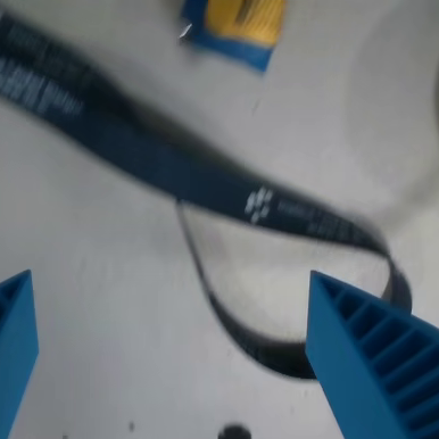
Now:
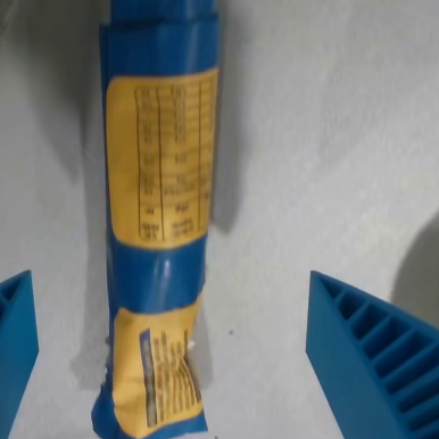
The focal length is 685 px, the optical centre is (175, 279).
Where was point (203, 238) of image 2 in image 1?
out of view
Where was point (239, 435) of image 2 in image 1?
[273, 116]
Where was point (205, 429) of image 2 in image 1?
[261, 76]
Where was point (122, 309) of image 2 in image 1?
out of view
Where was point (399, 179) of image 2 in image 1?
out of view
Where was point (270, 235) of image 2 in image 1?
out of view
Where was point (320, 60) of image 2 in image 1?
out of view
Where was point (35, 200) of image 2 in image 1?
out of view
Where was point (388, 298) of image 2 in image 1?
out of view
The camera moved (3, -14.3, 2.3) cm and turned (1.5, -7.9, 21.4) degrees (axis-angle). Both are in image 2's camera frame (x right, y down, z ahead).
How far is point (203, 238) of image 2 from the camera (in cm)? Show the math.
Same point in image 1: out of view, so can't triangulate
Depth ≈ 21.1 cm
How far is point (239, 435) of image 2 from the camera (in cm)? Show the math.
Same point in image 1: (273, 116)
Lens distortion: small
Without the rotation = (273, 116) rotated by (-1.5, 7.9, -21.4) degrees = (304, 88)
Shift in y = 88 - 435 = -347 px
Pixels from centre = 88 - 279 = -191 px
Depth = (focal length * move down - pixels from centre * move ahead) / shift = (685 * (-14.3) - (-191) * 2.3) / (-347) = (-9795.5 - (-439.3)) / (-347) = -9356.2 / (-347) = 27.0 cm
